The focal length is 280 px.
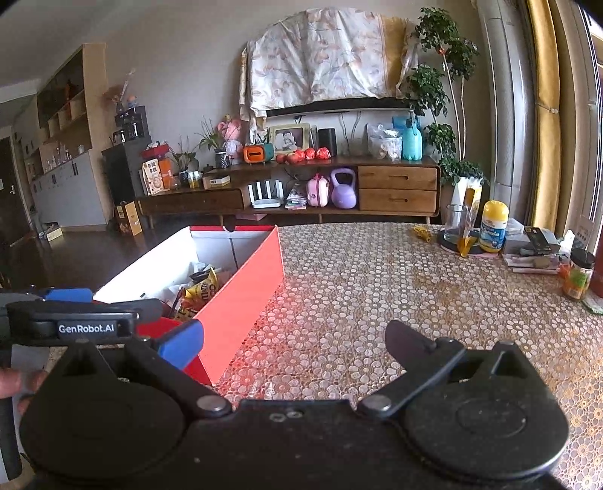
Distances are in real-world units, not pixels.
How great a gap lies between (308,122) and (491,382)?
2.073 meters

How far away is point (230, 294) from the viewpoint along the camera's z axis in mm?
345

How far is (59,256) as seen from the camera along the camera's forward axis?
7.363 feet

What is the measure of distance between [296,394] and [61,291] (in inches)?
10.89

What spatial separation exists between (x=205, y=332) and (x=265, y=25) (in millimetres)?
2173

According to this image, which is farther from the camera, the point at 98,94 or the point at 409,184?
the point at 98,94

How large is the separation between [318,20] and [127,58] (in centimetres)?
197.9

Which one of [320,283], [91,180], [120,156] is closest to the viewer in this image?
[320,283]

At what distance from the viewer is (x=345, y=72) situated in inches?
58.44

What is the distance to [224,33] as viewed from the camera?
1640mm

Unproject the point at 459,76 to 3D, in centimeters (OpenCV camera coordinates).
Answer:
(98.5, -109.6, 123.8)

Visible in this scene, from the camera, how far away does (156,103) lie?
2.096m

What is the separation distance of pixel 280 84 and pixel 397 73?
803 mm

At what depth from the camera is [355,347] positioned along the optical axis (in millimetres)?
359

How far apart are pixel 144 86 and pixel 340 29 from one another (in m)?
1.864

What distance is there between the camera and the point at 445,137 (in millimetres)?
1445

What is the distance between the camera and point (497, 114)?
1.159 metres

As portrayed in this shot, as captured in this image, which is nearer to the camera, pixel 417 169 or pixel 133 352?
pixel 133 352

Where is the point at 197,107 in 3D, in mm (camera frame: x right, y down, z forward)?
(-840, -1256, 2032)

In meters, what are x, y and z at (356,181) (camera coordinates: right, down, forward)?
(0.368, -0.466, 1.672)

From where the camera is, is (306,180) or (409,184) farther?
(306,180)

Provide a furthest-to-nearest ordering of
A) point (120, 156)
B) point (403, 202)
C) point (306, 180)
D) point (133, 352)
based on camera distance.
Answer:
point (120, 156) > point (306, 180) > point (403, 202) > point (133, 352)

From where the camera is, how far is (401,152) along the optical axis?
1.569 meters
